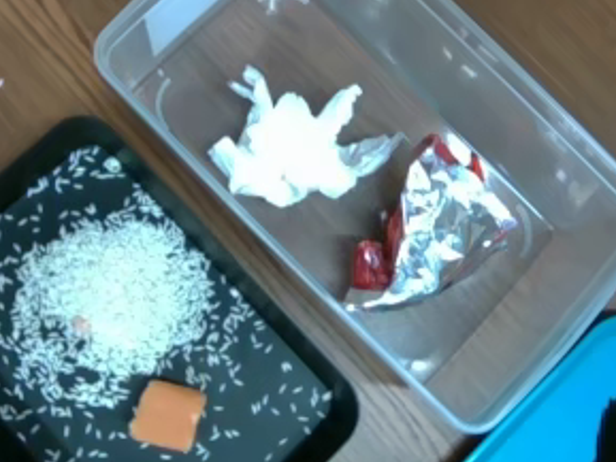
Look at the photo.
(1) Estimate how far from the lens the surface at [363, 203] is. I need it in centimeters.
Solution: 49.8 cm.
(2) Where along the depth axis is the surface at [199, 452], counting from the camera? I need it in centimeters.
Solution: 46.1 cm.
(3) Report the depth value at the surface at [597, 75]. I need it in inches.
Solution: 21.4 in.
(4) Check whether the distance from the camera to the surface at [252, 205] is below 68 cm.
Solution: Yes.
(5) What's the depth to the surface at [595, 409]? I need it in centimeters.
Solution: 50.7 cm.
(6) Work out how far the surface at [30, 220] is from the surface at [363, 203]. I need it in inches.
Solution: 9.0 in.
